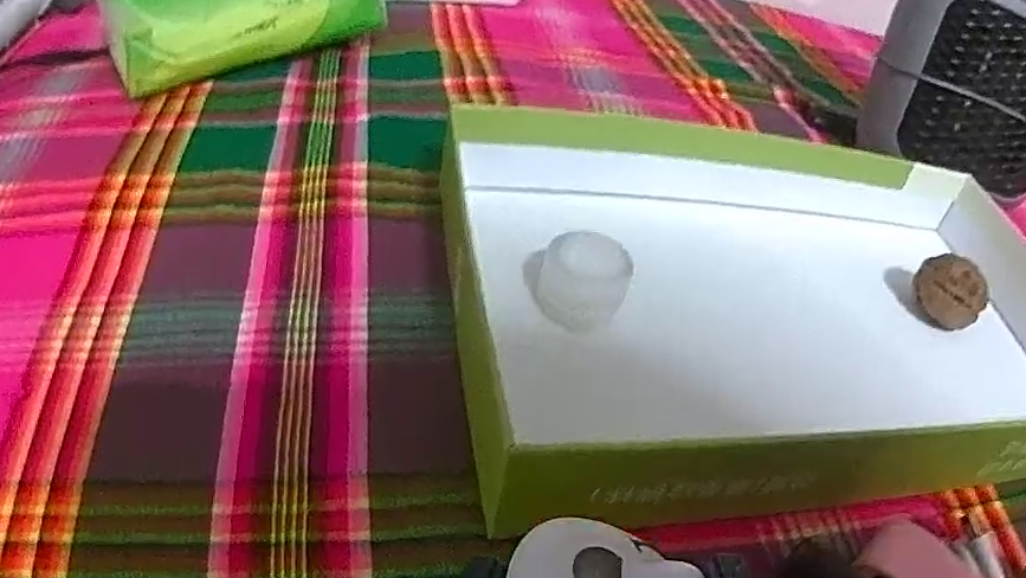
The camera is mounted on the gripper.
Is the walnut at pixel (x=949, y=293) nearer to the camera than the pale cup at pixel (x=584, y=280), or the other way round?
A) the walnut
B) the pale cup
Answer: B)
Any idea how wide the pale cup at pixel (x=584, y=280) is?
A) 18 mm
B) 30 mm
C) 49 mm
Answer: B)
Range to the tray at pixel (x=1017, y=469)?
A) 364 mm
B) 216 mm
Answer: B)
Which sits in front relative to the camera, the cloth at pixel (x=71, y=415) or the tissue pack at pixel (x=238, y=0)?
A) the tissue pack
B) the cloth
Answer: B)
